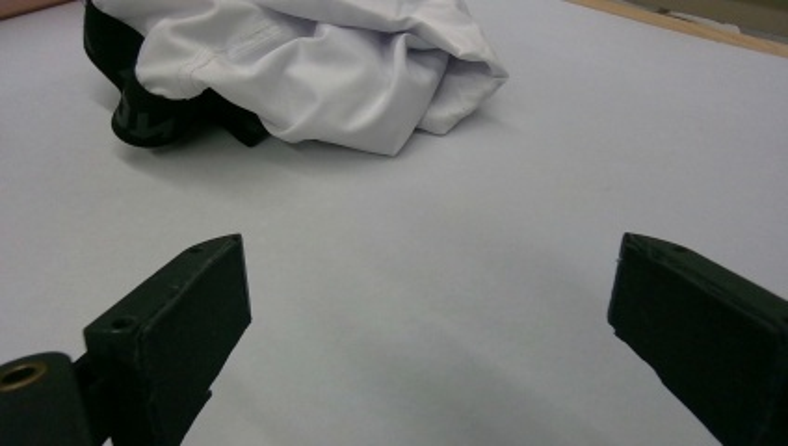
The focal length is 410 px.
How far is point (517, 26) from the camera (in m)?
0.317
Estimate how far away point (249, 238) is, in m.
0.166
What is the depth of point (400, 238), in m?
0.168
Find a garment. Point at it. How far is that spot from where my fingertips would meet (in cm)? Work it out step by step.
Where the fingertips would meet: at (425, 246), depth ≈ 11.2 cm
Garment: at (337, 77), depth ≈ 18.7 cm
Forward = object depth - fingertip depth = 18.7 - 11.2 = 7.5 cm
Right of the fingertips ≈ -3.5 cm
Down from the fingertips ≈ -7.4 cm
Straight-line distance = √(forward² + right² + down²) = √(7.5² + (-3.5)² + (-7.4)²) = 11.1 cm
